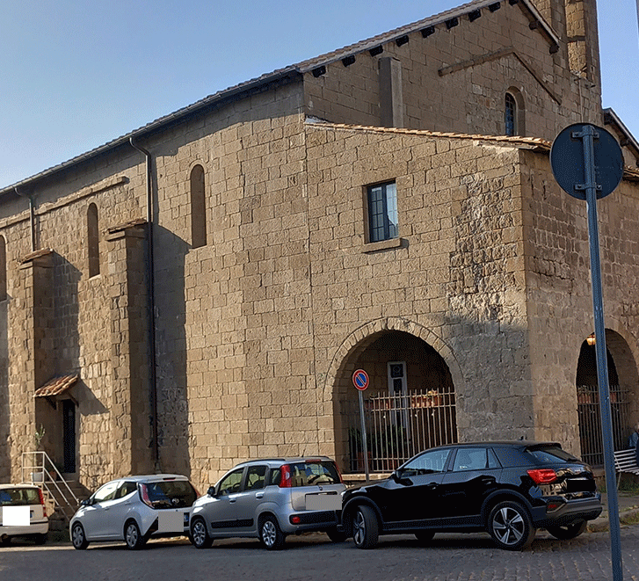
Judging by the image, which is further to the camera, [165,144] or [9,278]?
[9,278]

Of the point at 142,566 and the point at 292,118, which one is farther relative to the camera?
the point at 292,118

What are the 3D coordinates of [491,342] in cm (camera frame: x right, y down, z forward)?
(299, 90, 1879)

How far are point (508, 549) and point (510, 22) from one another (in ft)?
53.1

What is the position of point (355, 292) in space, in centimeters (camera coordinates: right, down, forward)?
(70, 3, 2100)

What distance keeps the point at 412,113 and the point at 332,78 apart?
2.42 m

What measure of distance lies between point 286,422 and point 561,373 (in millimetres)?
5941

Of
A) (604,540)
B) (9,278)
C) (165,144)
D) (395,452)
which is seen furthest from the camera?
(9,278)

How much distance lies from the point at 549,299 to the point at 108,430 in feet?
42.3

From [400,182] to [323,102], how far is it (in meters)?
3.31

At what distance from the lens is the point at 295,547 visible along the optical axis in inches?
677

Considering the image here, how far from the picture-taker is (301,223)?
72.7ft

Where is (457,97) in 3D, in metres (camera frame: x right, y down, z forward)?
(3.26, -4.57, 25.45)

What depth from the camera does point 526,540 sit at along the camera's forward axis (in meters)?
13.9

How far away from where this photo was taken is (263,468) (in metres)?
17.6

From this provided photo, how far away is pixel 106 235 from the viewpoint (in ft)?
89.3

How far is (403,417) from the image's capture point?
21.5 meters

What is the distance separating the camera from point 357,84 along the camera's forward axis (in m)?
23.2

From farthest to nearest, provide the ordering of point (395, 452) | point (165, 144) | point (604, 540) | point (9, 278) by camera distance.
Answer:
point (9, 278), point (165, 144), point (395, 452), point (604, 540)

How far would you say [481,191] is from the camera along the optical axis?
19050 millimetres

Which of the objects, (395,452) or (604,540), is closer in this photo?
(604,540)

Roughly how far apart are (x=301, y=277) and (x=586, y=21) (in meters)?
12.9

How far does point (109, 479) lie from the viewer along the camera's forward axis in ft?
88.6
